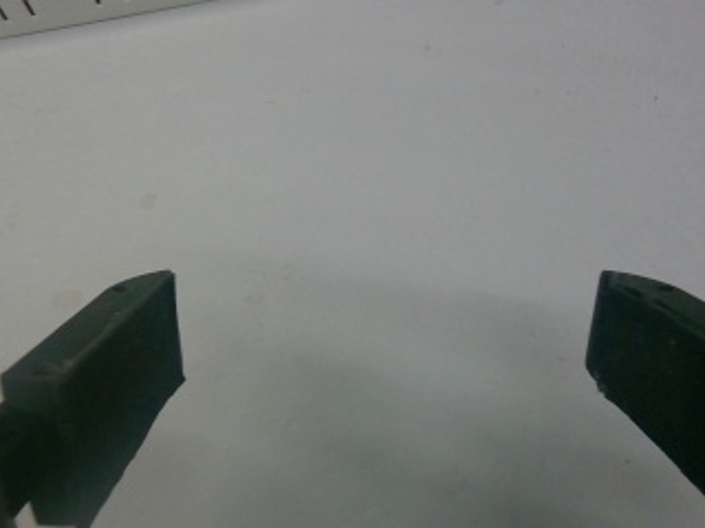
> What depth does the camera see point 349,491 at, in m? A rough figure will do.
0.12 m
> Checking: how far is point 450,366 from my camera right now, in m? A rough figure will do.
0.14 m
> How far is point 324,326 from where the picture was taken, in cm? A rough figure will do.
15 cm
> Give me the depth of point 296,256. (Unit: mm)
163 mm
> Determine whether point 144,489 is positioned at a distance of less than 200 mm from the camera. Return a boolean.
True
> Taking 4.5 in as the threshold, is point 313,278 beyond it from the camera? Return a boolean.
True
